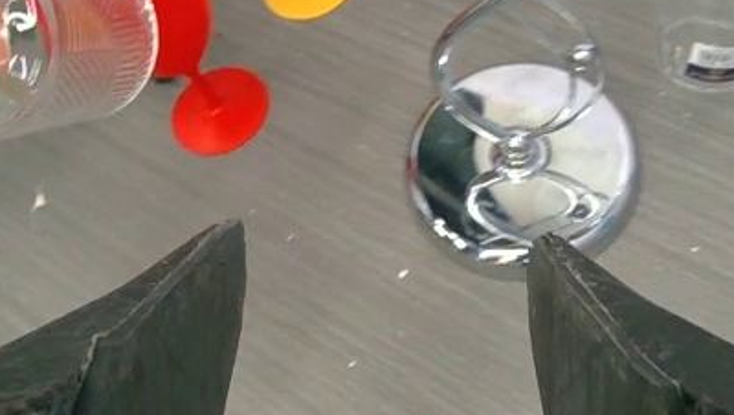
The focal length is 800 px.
Farther one, the spot at 573,221 or the spot at 164,278?
A) the spot at 573,221
B) the spot at 164,278
A
How far does the spot at 246,107 lie from the point of view of this shot?
A) 96.4cm
B) 57.5cm
B
What distance is the spot at 388,65 from the camera at?
A) 109.5cm
B) 211.7cm
C) 29.3cm
D) 56.6cm
D
How far back from the lens is the spot at 599,46?
A) 24.8cm
B) 53.2cm
B
How far from the camera would you say the spot at 219,267 is?
A) 3.1cm
B) 8.0cm
C) 12.9cm
D) 5.0cm
C
